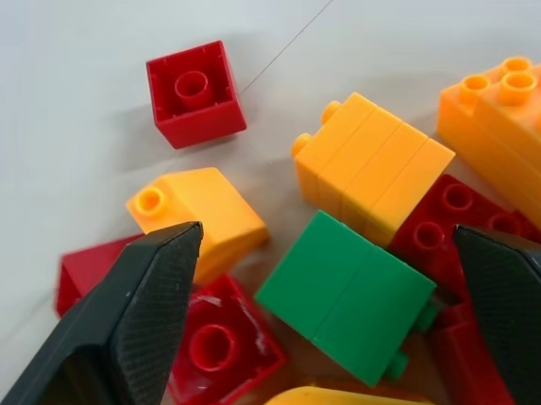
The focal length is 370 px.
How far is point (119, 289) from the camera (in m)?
0.064
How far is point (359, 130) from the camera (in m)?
0.116
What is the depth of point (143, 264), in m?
0.069
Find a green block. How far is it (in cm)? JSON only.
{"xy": [312, 278], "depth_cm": 10.1}
